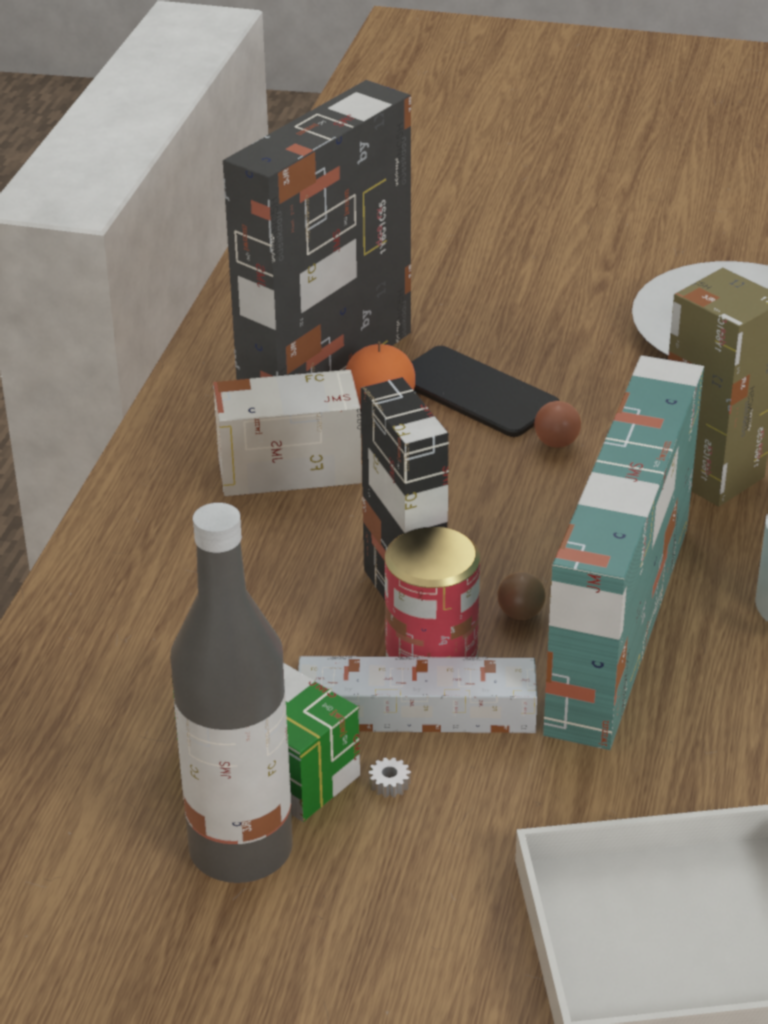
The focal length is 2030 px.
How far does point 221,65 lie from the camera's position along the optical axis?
2905 millimetres

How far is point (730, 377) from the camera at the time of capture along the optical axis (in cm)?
171.9

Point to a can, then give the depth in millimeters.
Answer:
[432, 594], 1554 millimeters

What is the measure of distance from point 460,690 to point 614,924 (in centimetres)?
23.0

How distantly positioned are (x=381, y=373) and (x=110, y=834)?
1.862 ft

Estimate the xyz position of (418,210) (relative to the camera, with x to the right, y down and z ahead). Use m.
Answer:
(0.038, -0.331, 2.231)

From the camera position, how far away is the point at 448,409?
6.315ft

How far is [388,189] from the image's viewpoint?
6.243 feet

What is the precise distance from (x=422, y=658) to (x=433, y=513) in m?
0.116

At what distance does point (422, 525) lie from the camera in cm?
161.1

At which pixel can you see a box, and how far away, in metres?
(399,470), 1.583 metres

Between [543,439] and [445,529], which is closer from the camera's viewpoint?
[445,529]

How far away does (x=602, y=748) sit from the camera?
5.111 feet

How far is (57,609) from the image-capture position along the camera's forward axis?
1696mm

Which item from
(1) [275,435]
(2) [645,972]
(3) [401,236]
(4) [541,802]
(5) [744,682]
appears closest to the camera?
(2) [645,972]

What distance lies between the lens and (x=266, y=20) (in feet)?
14.684

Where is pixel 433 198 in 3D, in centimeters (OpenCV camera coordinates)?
(5.5, -34.7, 225.2)

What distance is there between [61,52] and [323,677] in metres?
3.326

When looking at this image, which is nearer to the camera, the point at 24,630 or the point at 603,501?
the point at 603,501
